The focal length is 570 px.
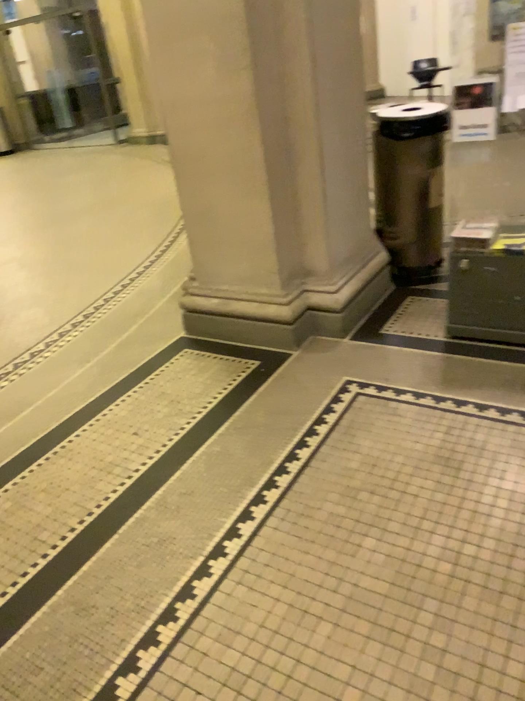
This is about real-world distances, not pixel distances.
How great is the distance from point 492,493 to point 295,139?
1.72 m

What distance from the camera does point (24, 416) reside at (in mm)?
2619

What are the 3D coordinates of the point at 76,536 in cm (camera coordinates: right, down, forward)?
(-61, 64, 189)

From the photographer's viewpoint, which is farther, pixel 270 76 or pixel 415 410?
pixel 270 76

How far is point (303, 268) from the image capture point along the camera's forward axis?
9.64 ft

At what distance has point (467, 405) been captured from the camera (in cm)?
224

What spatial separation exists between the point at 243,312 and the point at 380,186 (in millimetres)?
1202

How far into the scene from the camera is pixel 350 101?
9.16ft

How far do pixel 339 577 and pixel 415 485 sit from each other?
452 mm

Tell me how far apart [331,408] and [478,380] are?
63 cm

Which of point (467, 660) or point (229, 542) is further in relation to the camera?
point (229, 542)

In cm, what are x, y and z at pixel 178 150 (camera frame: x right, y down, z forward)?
(-40, -92, 276)

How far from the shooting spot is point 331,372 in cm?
260

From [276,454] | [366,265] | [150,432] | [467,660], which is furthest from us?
[366,265]

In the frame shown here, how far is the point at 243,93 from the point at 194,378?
1.28 meters

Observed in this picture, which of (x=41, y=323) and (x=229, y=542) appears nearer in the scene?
(x=229, y=542)

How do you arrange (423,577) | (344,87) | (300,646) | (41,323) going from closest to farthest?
(300,646) → (423,577) → (344,87) → (41,323)

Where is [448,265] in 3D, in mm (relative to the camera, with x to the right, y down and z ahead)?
(852, -351, 2617)

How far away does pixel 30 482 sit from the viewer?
219 cm

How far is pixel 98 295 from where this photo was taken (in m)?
3.95

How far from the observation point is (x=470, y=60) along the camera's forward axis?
2188mm

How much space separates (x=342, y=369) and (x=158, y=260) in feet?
7.54

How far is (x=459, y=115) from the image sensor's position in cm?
227
